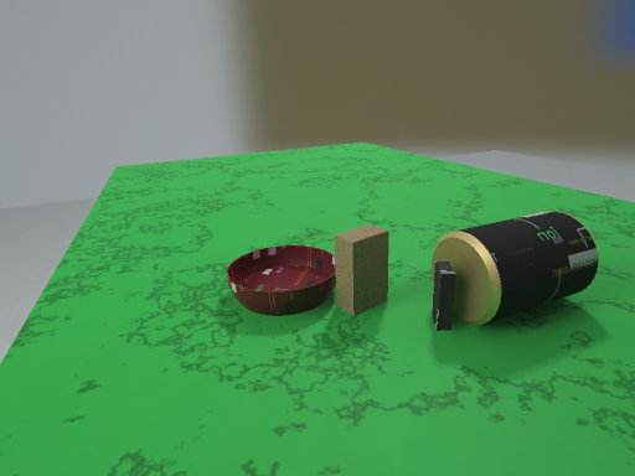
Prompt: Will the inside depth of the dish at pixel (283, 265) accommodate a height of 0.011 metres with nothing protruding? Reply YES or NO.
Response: YES

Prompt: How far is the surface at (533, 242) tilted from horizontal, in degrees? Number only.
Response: 38

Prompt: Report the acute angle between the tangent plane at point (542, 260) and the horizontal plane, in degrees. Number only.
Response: 61

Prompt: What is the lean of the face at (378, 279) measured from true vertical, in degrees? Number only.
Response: 0

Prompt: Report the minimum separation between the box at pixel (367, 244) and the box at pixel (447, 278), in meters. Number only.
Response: 0.043

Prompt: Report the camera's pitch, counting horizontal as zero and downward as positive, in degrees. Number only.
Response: 20

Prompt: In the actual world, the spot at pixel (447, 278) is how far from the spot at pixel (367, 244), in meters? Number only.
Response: 0.066

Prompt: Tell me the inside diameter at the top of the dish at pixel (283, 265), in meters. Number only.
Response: 0.101

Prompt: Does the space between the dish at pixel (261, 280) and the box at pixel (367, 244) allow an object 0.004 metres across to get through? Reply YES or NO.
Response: YES

